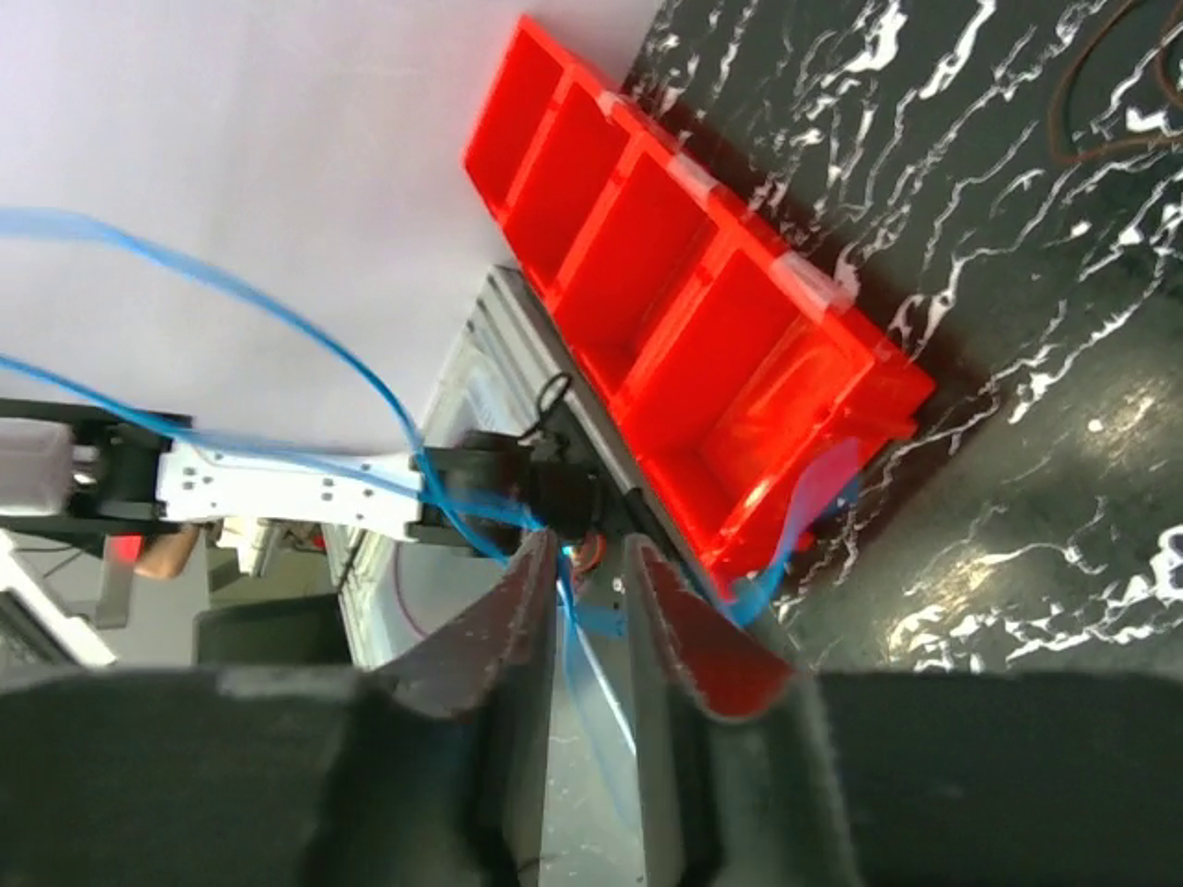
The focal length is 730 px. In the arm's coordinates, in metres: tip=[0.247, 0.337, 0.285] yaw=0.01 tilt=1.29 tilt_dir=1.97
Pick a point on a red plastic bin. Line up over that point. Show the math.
Red plastic bin: at (732, 361)
Spot straight below the gripper: (1092, 577)
Offset right in the image: about -0.170 m
Offset up in the image: about 0.141 m
Image right, in the arm's axes = (cos(yaw), sin(yaw)) = (cos(0.01), sin(0.01)) = (1.000, 0.010)
Image up, in the arm's axes = (-sin(yaw), cos(yaw)) = (-0.010, 1.000)
Move = offset right * image right + offset up * image up = -0.170 * (1.000, 0.010) + 0.141 * (-0.010, 1.000) = (-0.171, 0.139) m
Target = tip + move = (0.247, 0.337) + (-0.171, 0.139) = (0.076, 0.476) m
Length of the move = sqrt((-0.171)^2 + 0.139^2) = 0.220 m
Lined up to begin with (within 0.02 m)? 0.220 >= 0.02, so no
